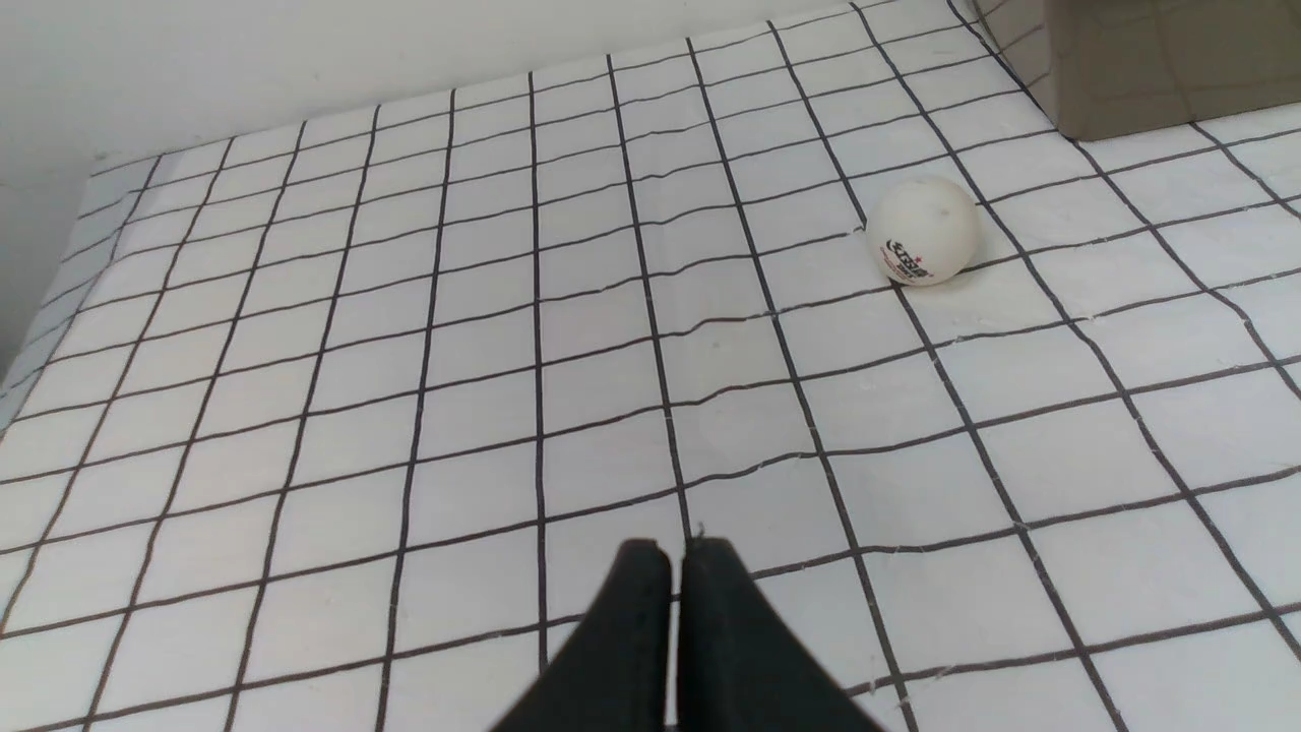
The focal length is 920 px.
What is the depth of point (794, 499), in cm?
28.3
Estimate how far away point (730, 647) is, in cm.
8.7
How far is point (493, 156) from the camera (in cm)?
47.9
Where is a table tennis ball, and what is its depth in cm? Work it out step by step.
Location: (923, 222)
Edge pixels: (870, 249), (976, 214)
Size in the image = sqrt((976 - 870)**2 + (249 - 214)**2) = 112 px
Physical size ~ 3.8 cm
Distance = focal length * physical size / size in the image = 920 * 3.8 / 112 = 31.2 cm
